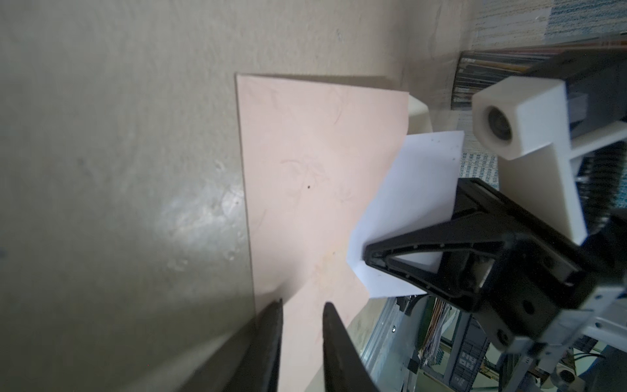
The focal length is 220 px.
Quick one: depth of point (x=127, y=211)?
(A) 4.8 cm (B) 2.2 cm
(A) 4.8 cm
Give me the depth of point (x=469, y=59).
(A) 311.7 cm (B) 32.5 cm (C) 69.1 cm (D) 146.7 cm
(B) 32.5 cm
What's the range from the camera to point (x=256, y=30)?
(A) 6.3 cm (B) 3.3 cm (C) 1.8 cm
(A) 6.3 cm
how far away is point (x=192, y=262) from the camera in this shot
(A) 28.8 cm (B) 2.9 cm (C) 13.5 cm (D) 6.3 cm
(D) 6.3 cm
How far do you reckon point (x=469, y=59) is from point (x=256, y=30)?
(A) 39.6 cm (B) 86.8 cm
(A) 39.6 cm
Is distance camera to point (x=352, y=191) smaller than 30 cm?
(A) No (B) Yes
(B) Yes
